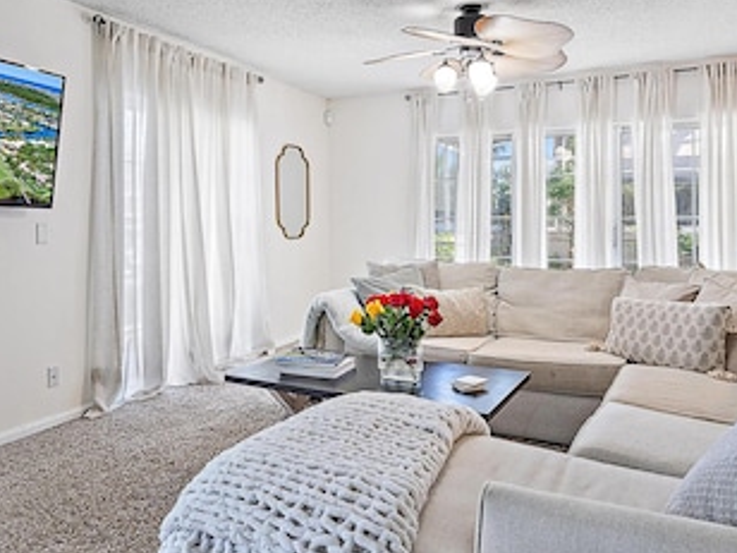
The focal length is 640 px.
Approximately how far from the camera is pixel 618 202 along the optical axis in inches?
198

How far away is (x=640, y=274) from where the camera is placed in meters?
4.01

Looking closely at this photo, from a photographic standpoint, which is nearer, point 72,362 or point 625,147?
point 72,362

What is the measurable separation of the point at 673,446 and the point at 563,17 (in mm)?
2704

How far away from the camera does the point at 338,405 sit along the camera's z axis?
2.02 m

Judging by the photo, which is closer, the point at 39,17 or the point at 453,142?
the point at 39,17

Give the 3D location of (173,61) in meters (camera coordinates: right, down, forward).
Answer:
(-1.31, -1.46, 4.16)

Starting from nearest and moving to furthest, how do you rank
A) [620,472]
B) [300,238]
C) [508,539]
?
[508,539] → [620,472] → [300,238]

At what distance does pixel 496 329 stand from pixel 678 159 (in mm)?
2154

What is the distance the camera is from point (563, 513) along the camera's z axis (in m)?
1.16

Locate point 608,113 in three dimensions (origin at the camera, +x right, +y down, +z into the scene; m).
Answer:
(1.92, -1.32, 5.02)

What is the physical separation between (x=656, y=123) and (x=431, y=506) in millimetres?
4289

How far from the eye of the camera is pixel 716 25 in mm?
3882

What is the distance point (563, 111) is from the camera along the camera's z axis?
5.22 meters

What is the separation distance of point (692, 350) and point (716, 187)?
7.07ft

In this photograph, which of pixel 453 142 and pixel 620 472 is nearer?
pixel 620 472

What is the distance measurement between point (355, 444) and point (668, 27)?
3564mm

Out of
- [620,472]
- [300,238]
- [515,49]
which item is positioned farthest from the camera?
[300,238]

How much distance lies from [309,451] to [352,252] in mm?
4532

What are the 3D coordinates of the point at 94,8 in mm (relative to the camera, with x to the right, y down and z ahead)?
(-1602, -1576, 3586)

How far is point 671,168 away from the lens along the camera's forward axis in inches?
193

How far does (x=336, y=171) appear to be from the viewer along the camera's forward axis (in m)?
6.18

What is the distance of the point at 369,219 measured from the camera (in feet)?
19.8
